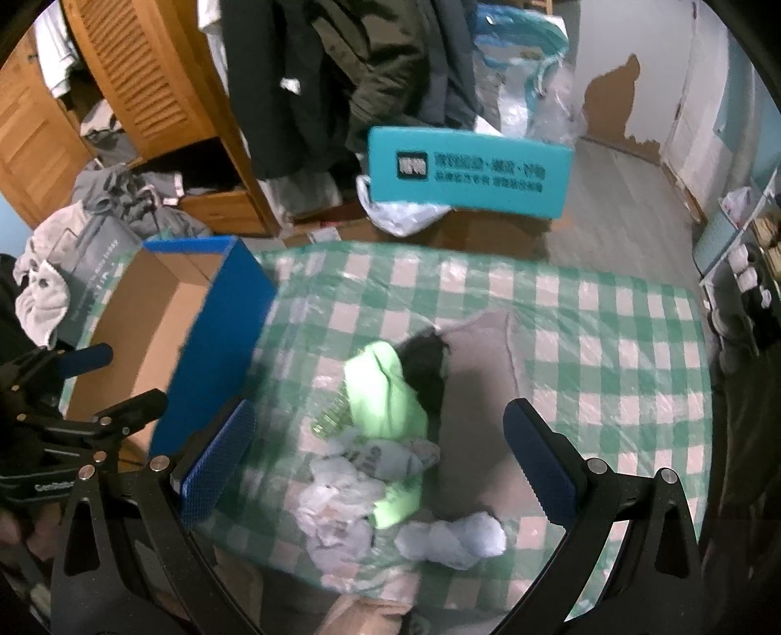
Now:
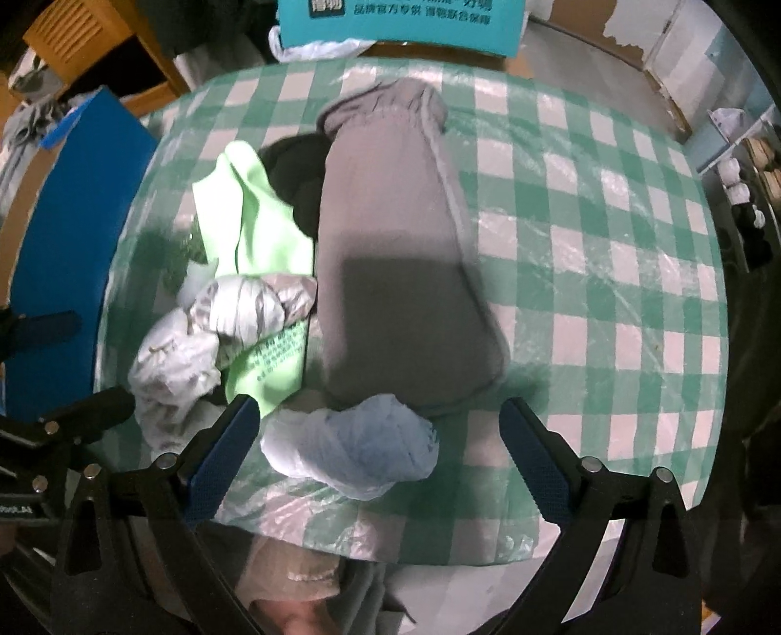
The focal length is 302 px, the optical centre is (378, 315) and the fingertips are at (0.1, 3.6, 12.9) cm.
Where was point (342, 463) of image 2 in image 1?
[457, 550]
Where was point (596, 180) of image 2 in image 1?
[615, 351]
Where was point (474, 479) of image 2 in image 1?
[524, 557]
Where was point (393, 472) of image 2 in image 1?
[487, 551]
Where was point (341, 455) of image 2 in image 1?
[457, 546]
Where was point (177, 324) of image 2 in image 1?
[348, 471]
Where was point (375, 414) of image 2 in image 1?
[478, 522]
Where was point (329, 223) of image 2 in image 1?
[448, 412]
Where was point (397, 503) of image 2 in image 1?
[476, 572]
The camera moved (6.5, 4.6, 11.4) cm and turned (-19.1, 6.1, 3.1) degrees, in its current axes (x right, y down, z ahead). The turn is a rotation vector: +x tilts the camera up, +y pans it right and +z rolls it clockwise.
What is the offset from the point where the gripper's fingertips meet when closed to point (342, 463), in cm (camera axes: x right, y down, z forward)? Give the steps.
Match in image 1: (457, 550)
Lens distortion: too large to triangulate
Depth ≈ 12.4 cm
Right of the camera ≈ -1.6 cm
Down from the camera ≈ 6.7 cm
Offset = (right, down, depth) - fingertips = (-1.6, 6.7, 12.4) - (0.1, 3.6, 12.9) = (-1.7, 3.1, -0.5) cm
Between the fingers? no
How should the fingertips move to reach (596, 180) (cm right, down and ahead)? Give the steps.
Match in image 1: (615, 351)
Lens distortion: too large to triangulate
Depth ≈ 19.2 cm
Right of the camera ≈ 19.0 cm
Down from the camera ≈ -11.8 cm
Offset = (right, down, depth) - fingertips = (19.0, -11.8, 19.2) - (0.1, 3.6, 12.9) = (18.9, -15.4, 6.3) cm
Between the fingers? no
